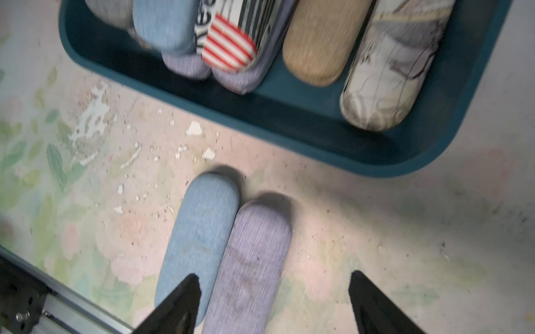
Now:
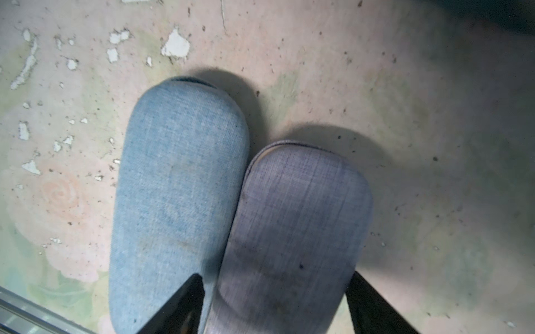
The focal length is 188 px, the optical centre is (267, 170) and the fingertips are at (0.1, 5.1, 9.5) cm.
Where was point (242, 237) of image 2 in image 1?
[232, 245]
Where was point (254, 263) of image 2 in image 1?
[237, 257]
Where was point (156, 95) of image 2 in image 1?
[200, 180]
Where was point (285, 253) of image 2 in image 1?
[251, 252]
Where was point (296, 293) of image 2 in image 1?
[255, 273]
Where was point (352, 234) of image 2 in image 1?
[280, 243]
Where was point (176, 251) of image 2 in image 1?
[200, 253]
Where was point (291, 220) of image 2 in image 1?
[254, 236]
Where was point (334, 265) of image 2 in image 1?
[273, 259]
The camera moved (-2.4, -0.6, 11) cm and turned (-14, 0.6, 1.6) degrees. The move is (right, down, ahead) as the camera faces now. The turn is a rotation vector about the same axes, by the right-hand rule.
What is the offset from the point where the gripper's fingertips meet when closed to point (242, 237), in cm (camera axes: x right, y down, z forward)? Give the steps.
Match in image 1: (232, 245)
Lens distortion: small, but non-square pixels can throw off triangulation
Depth ≈ 8.9 cm
Right of the camera ≈ -1.2 cm
Down from the camera ≈ 3.0 cm
Offset = (right, down, depth) - fingertips = (-1.2, 3.0, 8.9) - (0.1, 5.1, 9.5) = (-1.3, -2.1, -0.6) cm
Would the fingertips close on that exact spot? no
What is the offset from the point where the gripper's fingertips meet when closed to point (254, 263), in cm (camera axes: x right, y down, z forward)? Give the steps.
Match in image 1: (237, 257)
Lens distortion: small, but non-square pixels can throw off triangulation
Depth ≈ 8.8 cm
Right of the camera ≈ -0.6 cm
Down from the camera ≈ 4.0 cm
Offset = (right, down, depth) - fingertips = (-0.6, 4.0, 8.8) - (0.1, 5.1, 9.5) = (-0.7, -1.1, -0.7) cm
Would the fingertips close on that exact spot? maybe
